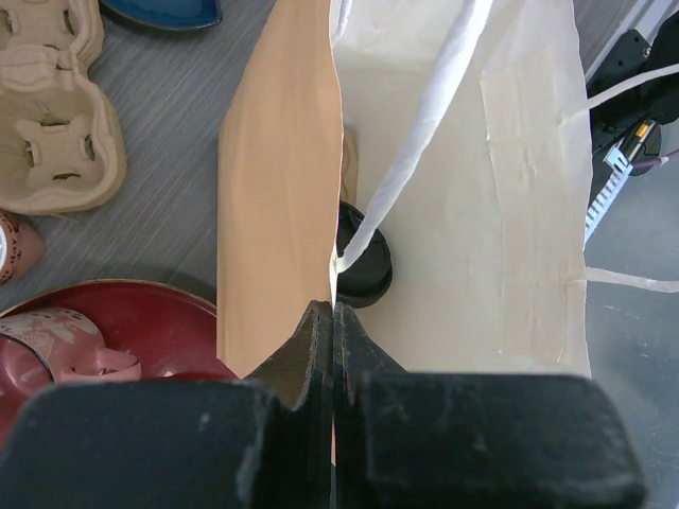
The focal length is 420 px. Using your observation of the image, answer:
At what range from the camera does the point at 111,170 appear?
322mm

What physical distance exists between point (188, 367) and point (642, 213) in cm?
57.1

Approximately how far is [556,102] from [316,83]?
0.133 meters

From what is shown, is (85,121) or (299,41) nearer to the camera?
(299,41)

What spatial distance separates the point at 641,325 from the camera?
530 millimetres

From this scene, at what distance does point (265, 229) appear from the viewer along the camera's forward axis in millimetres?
196

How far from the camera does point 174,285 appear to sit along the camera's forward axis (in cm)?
39.3

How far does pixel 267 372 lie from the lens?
0.271ft

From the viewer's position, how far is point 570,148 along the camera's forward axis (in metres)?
0.205

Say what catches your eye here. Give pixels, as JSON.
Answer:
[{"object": "paper bag", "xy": [509, 212]}]

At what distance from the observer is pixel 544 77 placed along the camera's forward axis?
8.14 inches

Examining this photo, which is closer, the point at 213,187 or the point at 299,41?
the point at 299,41

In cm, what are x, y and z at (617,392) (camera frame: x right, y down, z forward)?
(35.3, 17.3, 52.4)

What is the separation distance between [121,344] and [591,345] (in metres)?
0.529

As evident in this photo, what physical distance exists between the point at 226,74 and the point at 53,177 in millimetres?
180

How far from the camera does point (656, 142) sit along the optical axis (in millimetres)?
534

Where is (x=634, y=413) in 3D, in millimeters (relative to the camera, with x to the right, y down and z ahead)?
(380, 202, 531)

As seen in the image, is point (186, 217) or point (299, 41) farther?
point (186, 217)
